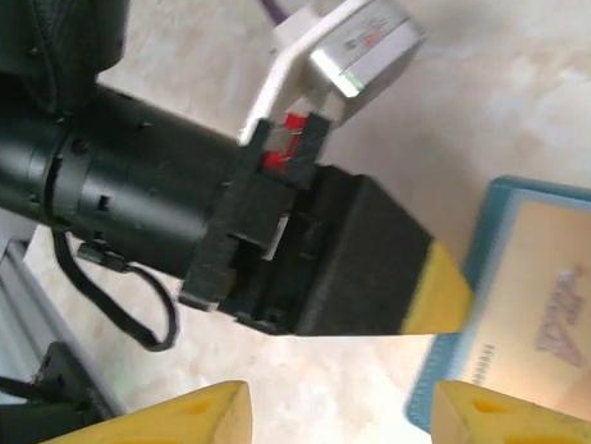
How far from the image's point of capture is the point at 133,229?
0.551 feet

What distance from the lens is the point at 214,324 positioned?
0.31 metres

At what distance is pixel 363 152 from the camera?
0.26 metres

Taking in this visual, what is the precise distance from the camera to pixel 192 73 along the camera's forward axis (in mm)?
405

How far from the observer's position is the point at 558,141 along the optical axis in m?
0.19

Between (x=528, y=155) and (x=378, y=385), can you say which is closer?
(x=528, y=155)

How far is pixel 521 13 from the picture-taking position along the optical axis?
0.696 feet

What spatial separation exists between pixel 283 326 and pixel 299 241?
2.9 cm

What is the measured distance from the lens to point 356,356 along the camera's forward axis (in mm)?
231

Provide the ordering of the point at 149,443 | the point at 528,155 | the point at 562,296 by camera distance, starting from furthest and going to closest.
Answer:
the point at 528,155 → the point at 562,296 → the point at 149,443

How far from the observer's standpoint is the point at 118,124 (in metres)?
0.17

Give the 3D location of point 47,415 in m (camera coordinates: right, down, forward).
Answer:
(-0.160, 0.126, 0.341)

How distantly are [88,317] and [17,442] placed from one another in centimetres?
11.9

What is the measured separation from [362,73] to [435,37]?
3.81 inches

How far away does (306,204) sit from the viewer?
17.0 centimetres

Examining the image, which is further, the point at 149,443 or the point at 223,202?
the point at 223,202

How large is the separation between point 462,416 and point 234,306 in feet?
0.35

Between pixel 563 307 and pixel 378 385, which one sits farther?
pixel 378 385

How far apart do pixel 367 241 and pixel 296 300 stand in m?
0.03

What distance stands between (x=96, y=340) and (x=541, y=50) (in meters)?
0.37

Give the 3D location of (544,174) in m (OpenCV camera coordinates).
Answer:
(0.097, -0.019, 0.188)

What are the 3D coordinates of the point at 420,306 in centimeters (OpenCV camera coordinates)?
(4.3, 2.9, 17.0)

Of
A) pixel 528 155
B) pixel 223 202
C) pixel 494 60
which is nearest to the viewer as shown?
pixel 223 202
